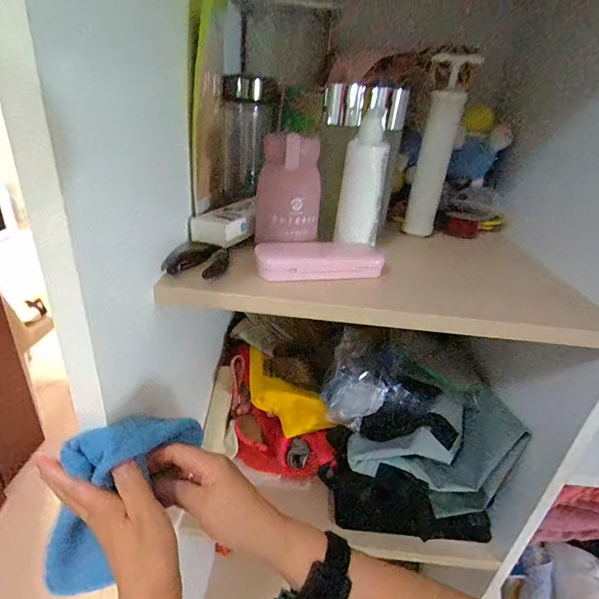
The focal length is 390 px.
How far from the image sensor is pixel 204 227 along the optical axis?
1.474ft

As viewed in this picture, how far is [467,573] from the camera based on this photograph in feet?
1.83

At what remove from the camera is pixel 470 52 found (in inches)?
20.54

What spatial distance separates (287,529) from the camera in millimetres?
325

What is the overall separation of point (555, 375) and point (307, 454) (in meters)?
0.37

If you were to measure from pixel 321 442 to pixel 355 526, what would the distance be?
13.3 centimetres

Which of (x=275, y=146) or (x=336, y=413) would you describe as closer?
(x=275, y=146)

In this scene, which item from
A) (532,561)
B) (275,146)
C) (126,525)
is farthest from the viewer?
(532,561)

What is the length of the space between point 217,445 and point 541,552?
69.1cm

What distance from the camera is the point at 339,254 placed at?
43.8 centimetres

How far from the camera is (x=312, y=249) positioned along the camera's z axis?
43.8cm

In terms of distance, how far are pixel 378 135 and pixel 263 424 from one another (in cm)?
48.3

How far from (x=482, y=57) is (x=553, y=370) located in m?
0.41

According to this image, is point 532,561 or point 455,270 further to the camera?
point 532,561

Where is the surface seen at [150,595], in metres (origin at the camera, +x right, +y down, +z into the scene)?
(-0.104, 0.206, 0.270)

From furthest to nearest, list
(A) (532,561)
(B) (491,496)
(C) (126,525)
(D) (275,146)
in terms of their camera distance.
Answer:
1. (A) (532,561)
2. (B) (491,496)
3. (D) (275,146)
4. (C) (126,525)

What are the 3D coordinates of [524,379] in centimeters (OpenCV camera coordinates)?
(30.2, 10.7, 51.8)

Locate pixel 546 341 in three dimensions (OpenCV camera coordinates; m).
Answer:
(0.243, 0.041, 0.381)

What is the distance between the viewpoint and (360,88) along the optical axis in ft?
1.59

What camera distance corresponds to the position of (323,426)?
597 mm

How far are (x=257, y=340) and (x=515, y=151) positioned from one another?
51.4cm

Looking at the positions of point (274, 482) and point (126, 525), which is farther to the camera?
point (274, 482)

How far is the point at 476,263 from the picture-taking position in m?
0.61
